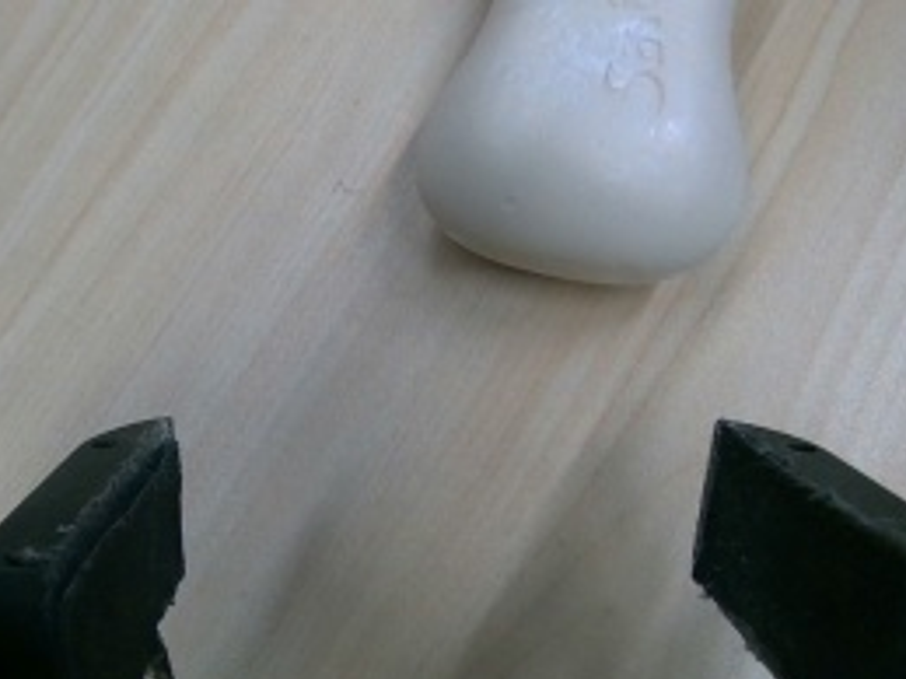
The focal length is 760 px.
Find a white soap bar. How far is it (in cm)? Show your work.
Pixel: (578, 141)
Edges: (418, 141), (739, 141)
Size in pixels = 739 - 418 = 321 px
Actual size: about 5.0 cm
Distance from the camera = focal length * actual size / size in pixels = 760 * 5.0 / 321 = 11.8 cm
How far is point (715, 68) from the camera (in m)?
0.116
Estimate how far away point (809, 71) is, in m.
0.143
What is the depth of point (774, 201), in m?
0.139
